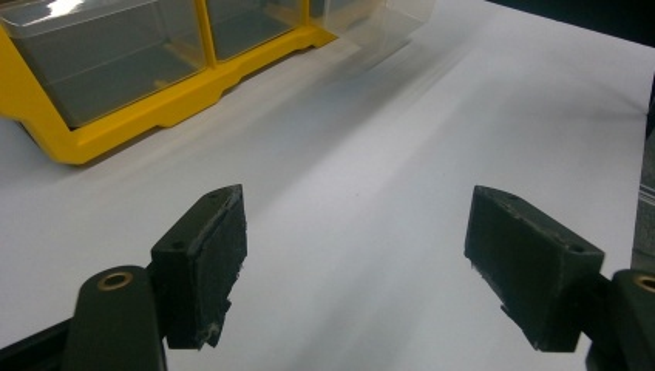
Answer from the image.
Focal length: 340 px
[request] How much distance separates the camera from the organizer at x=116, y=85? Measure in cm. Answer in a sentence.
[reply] The range from the camera to the organizer at x=116, y=85 is 23.4 cm.
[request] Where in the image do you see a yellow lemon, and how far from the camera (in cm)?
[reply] I can't see the yellow lemon here.
